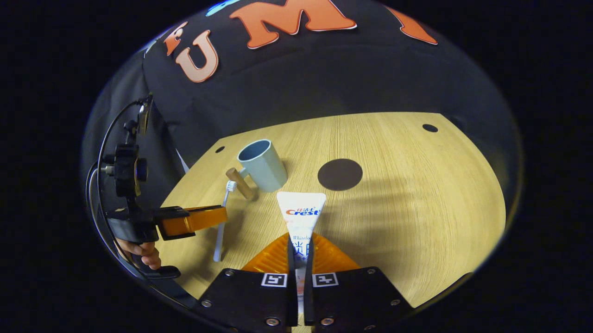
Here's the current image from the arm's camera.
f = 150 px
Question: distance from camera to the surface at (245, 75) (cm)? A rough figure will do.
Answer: around 44 centimeters

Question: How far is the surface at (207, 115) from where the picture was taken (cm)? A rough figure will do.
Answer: around 63 centimeters

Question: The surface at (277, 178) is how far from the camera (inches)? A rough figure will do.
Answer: around 12 inches

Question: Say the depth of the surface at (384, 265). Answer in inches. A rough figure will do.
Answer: around 6 inches

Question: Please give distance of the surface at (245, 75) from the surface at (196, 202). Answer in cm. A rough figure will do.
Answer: around 55 centimeters

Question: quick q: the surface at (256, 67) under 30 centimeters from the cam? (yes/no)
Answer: no

